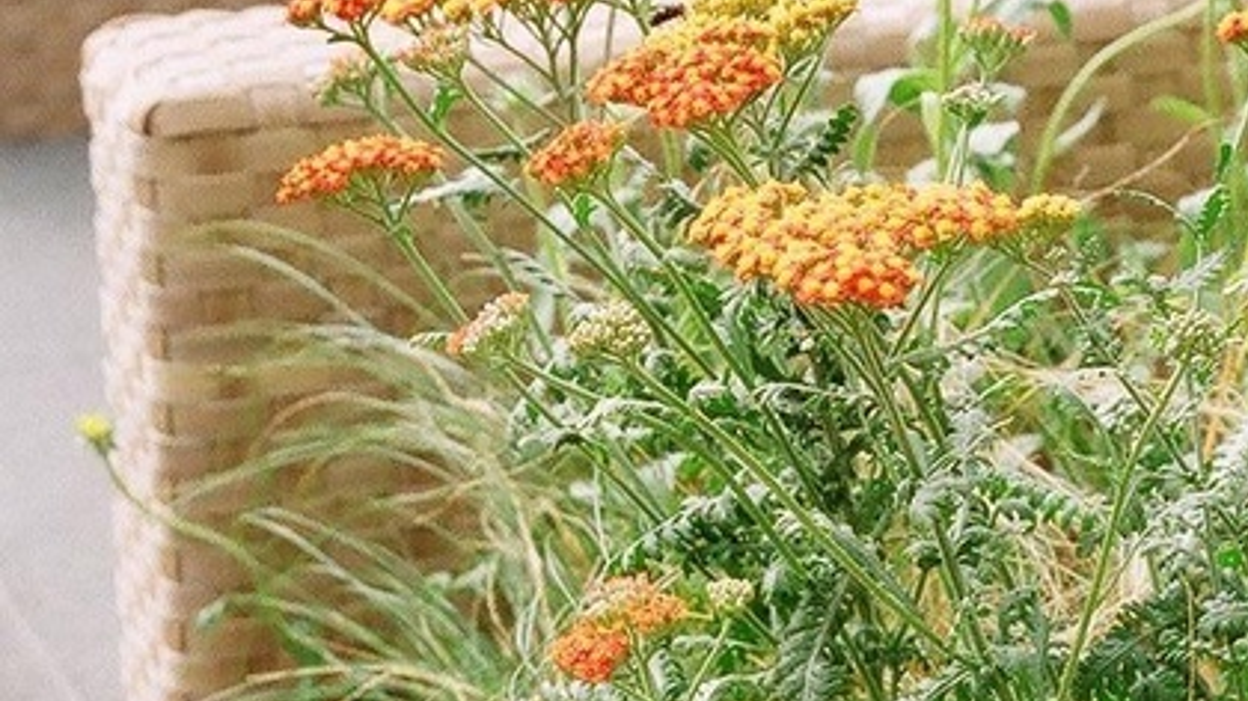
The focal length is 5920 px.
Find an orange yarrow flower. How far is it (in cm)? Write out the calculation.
Location: (854, 236)
Edge pixels: (699, 248), (1074, 218)
Span in pixels = √((1074 - 699)² + (248 - 218)²) = 376 px
True span ≈ 10.0 cm
Depth = focal length · true span / span in pixels = 5920 · 10.0 / 376 = 157.4 cm
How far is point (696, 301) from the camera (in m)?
1.68
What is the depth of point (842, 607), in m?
1.67
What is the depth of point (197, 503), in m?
2.01
